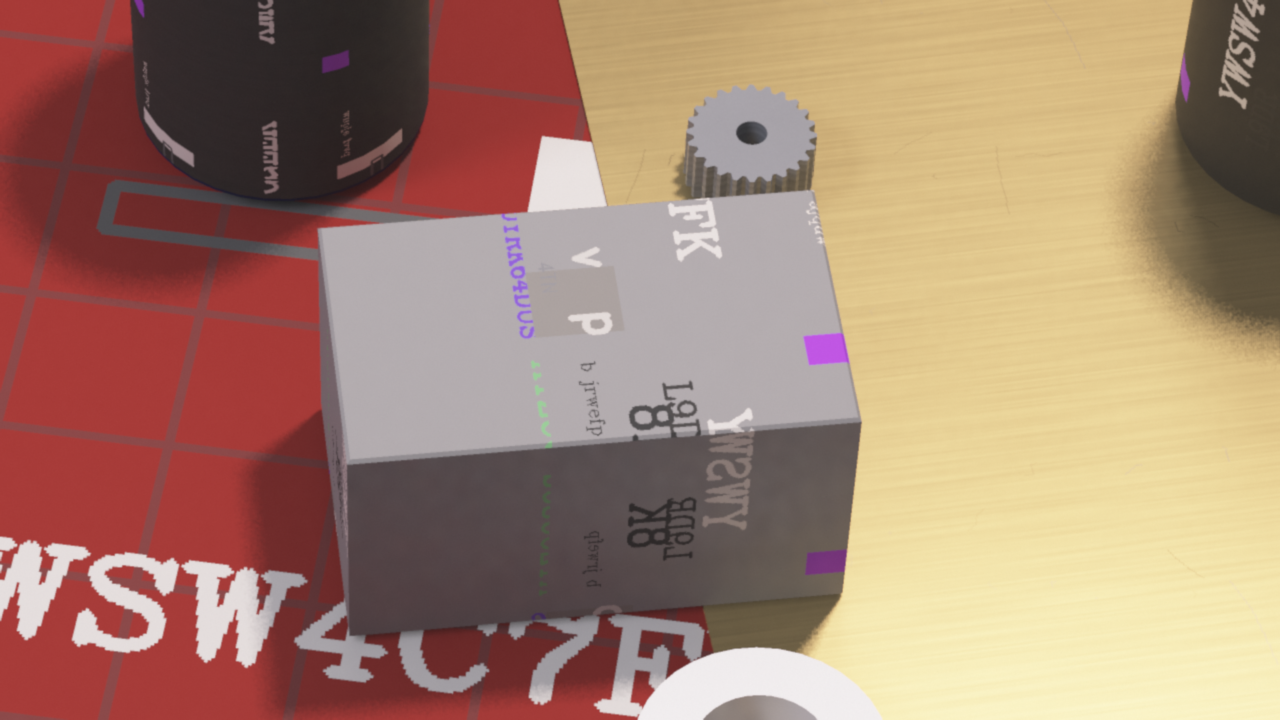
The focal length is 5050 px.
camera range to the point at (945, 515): 120.4cm
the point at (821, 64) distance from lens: 129.5cm
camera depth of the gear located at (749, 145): 125.6cm
